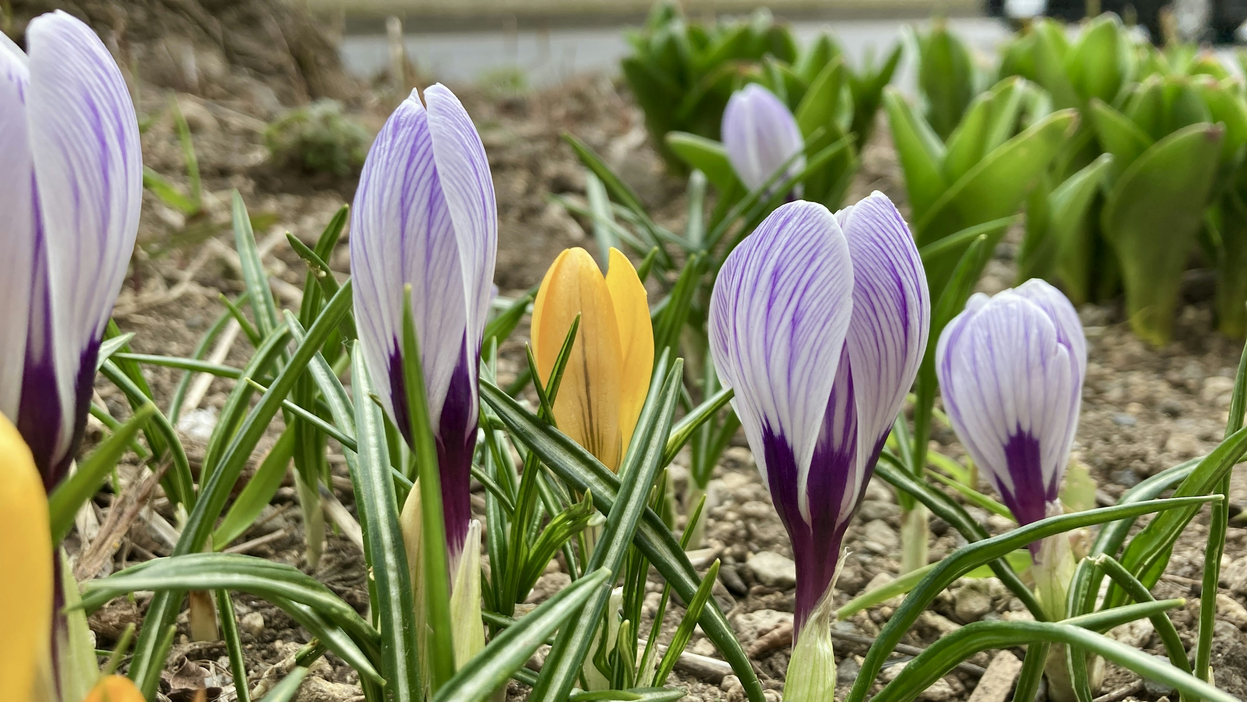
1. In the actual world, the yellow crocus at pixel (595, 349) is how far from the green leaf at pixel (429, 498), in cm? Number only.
5.1
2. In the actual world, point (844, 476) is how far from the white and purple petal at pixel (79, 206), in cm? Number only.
9.5
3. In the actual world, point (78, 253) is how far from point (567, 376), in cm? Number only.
7.2
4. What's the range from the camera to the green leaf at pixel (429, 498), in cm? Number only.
15.0
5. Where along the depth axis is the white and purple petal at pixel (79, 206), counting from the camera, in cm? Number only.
14.6
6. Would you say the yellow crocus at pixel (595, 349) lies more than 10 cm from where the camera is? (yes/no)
Yes
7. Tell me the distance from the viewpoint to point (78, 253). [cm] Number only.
14.7
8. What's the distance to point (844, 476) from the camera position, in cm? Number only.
17.4
